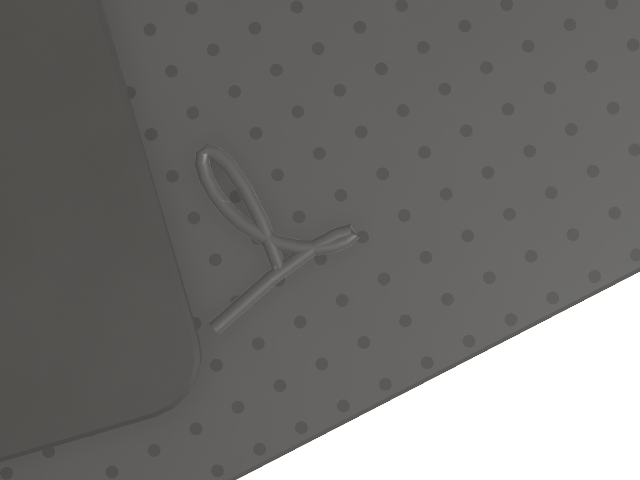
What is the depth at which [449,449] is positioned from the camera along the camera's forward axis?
1.273 m

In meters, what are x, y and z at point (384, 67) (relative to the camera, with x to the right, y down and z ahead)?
(0.027, -0.072, 0.451)

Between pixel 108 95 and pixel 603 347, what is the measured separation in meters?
0.953

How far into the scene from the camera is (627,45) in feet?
1.480

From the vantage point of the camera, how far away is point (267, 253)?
1.459 ft

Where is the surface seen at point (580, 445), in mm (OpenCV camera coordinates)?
(308, 243, 1273)

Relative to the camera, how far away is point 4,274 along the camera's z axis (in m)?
0.440

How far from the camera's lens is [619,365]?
1.274 meters

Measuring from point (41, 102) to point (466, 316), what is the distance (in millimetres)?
197

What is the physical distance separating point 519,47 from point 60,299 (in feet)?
0.713

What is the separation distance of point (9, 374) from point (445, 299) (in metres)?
0.182

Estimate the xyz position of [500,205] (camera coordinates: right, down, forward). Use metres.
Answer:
(0.076, -0.014, 0.450)

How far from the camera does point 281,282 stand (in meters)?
0.450

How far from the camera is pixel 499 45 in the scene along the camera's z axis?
45.1 centimetres

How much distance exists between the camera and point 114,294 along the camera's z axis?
440 mm

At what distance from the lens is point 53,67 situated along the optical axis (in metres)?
0.441

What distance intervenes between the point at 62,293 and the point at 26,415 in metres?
0.052
